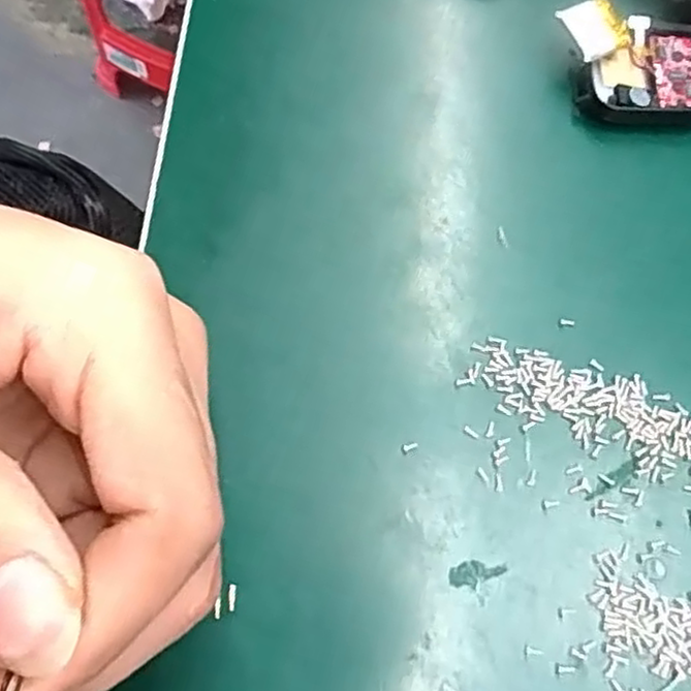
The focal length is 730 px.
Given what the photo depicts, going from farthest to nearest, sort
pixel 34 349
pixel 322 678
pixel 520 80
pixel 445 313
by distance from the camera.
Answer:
1. pixel 520 80
2. pixel 445 313
3. pixel 322 678
4. pixel 34 349

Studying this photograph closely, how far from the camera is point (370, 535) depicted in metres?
0.195

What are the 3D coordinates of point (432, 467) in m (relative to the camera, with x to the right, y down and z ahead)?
(0.024, 0.033, 0.199)

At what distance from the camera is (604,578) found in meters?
0.187

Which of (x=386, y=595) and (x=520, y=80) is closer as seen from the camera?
(x=386, y=595)

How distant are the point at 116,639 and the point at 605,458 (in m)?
0.134

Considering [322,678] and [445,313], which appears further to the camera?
[445,313]

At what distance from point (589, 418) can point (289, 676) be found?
10.3 centimetres

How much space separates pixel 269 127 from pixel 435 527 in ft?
0.449

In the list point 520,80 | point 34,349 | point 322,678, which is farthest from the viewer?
point 520,80

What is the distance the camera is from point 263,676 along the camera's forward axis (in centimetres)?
18.6

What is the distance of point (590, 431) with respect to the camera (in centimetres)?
20.0

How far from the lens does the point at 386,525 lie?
19.6cm

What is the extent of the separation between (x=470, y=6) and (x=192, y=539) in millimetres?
217

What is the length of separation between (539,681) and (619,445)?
0.208ft

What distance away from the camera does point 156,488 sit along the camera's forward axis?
0.118m

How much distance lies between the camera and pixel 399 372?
0.209m

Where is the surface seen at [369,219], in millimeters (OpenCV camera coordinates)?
(8, -40, 227)

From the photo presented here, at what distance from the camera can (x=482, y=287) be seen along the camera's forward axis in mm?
217

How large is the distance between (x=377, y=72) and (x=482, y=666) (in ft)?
0.612

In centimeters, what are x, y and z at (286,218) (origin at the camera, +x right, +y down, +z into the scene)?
(-1.8, -4.0, 22.7)

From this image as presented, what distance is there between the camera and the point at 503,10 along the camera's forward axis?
254 mm
